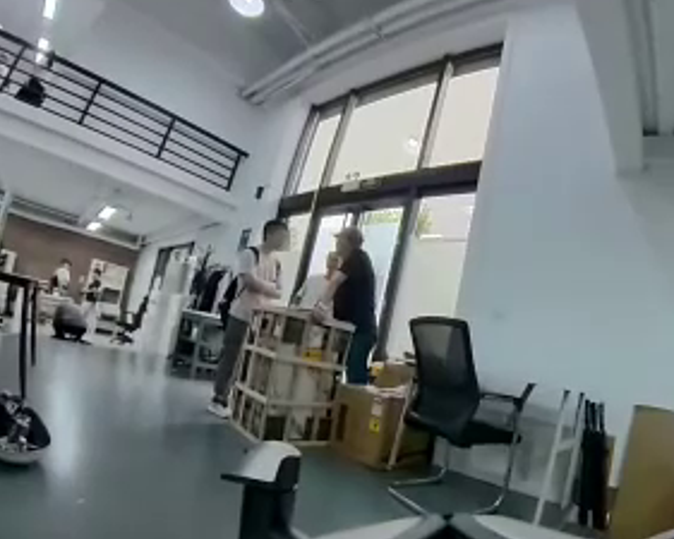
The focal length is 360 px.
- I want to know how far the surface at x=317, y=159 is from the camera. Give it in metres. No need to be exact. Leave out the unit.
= 5.4
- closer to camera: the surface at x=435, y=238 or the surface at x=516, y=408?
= surface at x=516, y=408
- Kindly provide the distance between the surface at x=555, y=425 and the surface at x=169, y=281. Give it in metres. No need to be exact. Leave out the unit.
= 5.8
